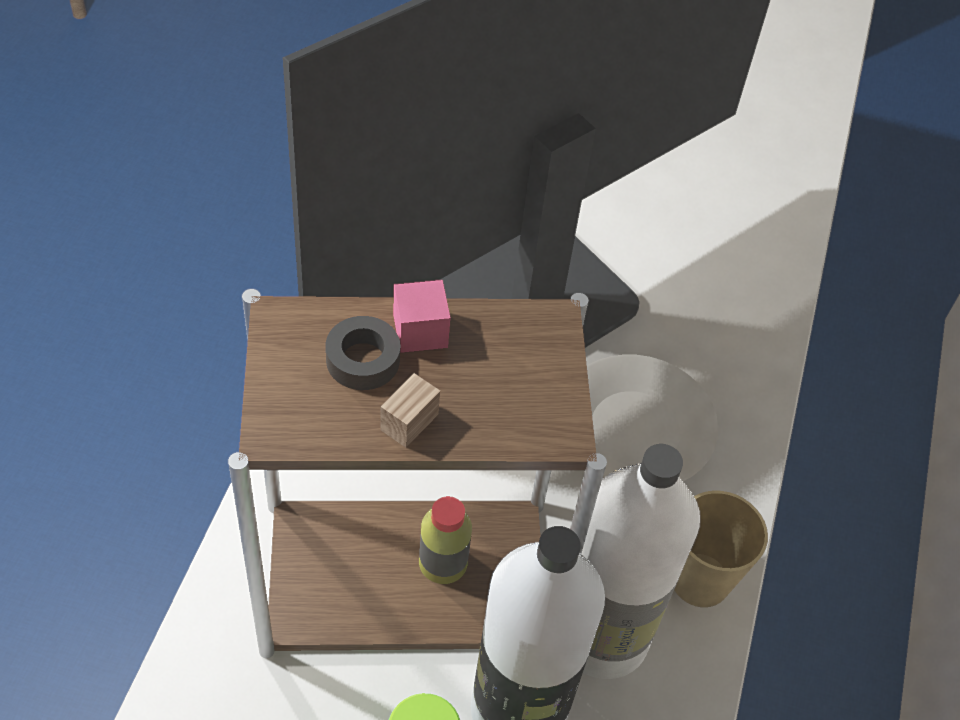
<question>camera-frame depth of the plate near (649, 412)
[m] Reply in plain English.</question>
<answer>Estimated at 1.38 m.</answer>
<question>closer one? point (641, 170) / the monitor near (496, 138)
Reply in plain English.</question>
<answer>Pretty sure it's the monitor near (496, 138).</answer>
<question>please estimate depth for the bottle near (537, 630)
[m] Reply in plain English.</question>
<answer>Close to 0.97 m.</answer>
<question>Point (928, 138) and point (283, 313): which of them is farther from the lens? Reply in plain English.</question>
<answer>Looks like point (928, 138).</answer>
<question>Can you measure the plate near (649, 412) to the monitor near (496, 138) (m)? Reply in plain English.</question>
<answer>Just about 0.36 m.</answer>
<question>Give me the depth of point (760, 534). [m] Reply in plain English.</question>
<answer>Its depth is about 1.21 m.</answer>
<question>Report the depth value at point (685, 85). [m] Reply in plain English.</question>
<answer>Point (685, 85) sits about 1.35 m away.</answer>
